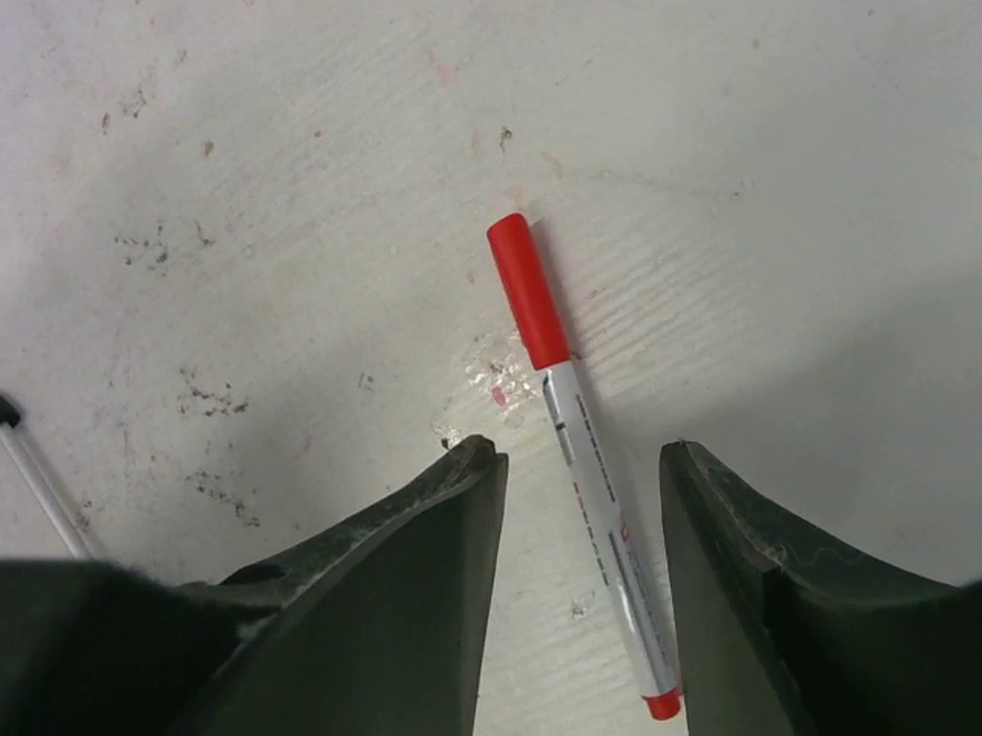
How much do the fingers need to go left or right to get in line with the small red marker cap @ (514, 252)? Give it in centimetres.
=> Left 1.8 cm
How far forward, along the gripper's axis, is the small red marker cap @ (514, 252) from the tips of the jaws? Give it in centimetres.
=> Approximately 5.8 cm
